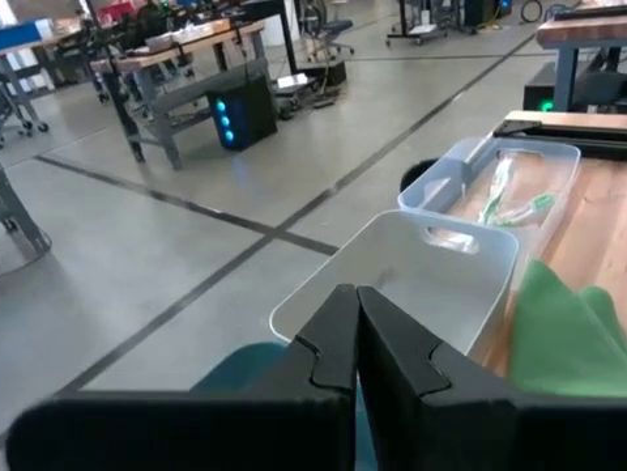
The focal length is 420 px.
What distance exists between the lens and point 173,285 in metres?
2.077

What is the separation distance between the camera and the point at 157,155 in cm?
385.2

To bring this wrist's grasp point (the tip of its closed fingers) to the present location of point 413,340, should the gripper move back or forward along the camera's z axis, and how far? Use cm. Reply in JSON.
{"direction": "back", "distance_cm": 3.5}

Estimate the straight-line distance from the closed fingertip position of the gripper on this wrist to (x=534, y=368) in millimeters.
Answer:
281

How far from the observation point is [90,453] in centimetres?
3.6

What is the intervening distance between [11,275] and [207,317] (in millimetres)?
1452

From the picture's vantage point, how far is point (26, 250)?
2692mm

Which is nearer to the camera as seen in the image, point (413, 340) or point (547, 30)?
point (413, 340)

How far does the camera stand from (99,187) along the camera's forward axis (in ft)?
11.197

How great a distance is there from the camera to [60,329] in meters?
1.940

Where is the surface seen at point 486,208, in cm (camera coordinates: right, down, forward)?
(20.9, -3.2, 50.8)

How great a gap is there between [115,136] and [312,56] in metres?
2.563

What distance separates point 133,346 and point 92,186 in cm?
220.2

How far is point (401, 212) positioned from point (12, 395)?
1.855m

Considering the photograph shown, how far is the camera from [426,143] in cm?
302.1

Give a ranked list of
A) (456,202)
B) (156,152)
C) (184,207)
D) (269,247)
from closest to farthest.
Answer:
(456,202), (269,247), (184,207), (156,152)

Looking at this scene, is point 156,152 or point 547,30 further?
point 156,152

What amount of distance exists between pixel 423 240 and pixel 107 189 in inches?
134.87

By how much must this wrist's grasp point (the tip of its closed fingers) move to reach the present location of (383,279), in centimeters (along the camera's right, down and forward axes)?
(6.3, 2.7, 34.1)

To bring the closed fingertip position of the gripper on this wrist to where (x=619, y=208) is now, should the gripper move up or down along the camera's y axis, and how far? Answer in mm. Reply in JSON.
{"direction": "up", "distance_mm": 52}

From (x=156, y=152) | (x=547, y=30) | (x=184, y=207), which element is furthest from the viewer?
(x=156, y=152)

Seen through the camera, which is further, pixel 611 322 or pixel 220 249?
pixel 220 249

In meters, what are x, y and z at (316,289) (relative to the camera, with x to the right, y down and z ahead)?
(0.003, 0.047, 0.366)

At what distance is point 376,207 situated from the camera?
237.1cm

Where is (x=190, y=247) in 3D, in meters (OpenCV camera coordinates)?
(-0.688, 0.070, 2.362)

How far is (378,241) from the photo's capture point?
1.409ft

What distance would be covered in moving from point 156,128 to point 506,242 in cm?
349.4
